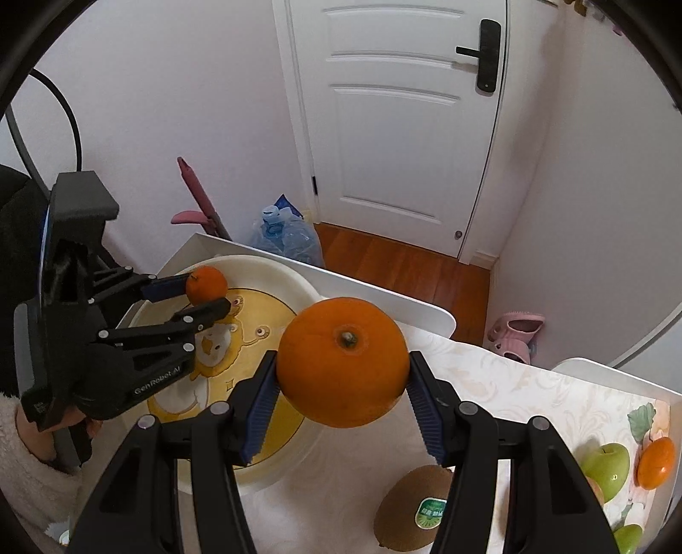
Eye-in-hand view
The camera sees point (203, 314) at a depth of 16.5 centimetres.
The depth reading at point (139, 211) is 50.9 centimetres.
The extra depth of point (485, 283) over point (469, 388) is 94.3 centimetres.
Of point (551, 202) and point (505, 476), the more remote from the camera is point (551, 202).
